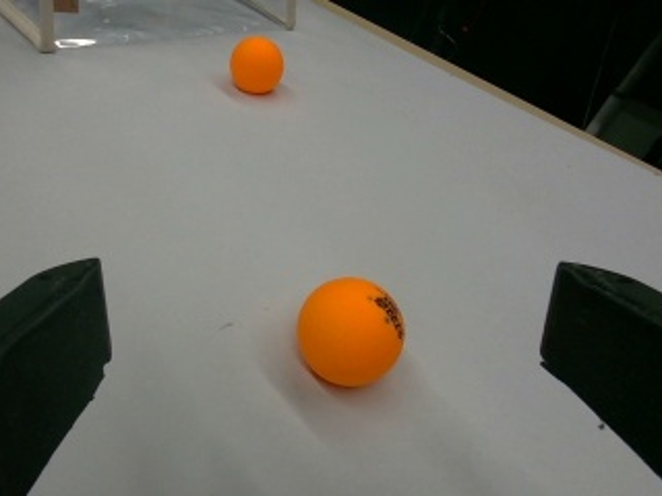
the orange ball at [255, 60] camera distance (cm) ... 31.8
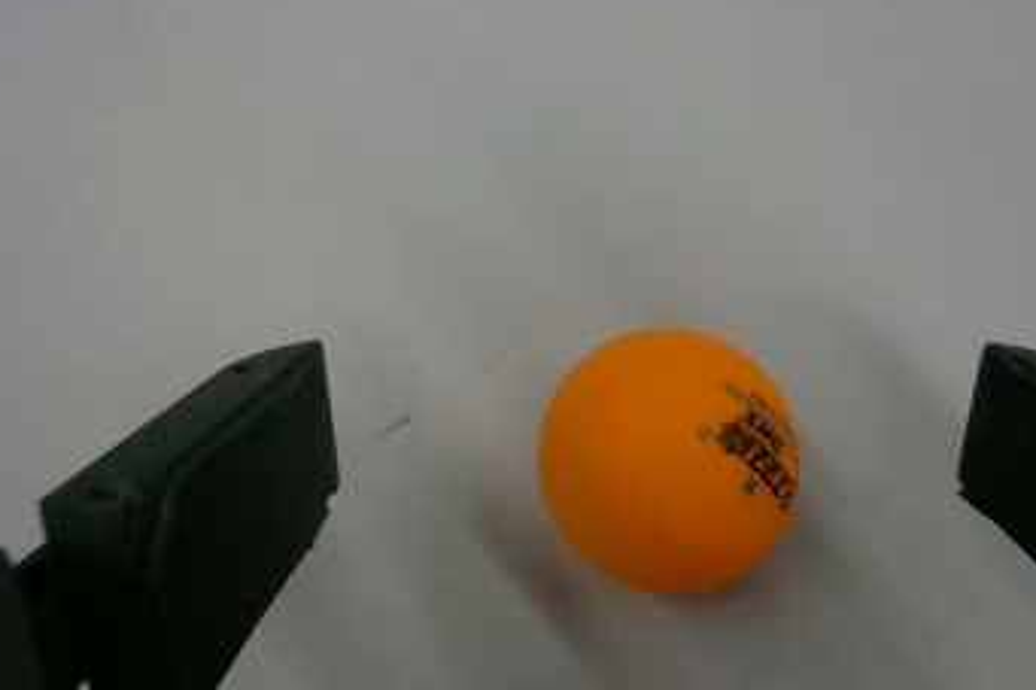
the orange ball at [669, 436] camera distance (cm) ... 8.6
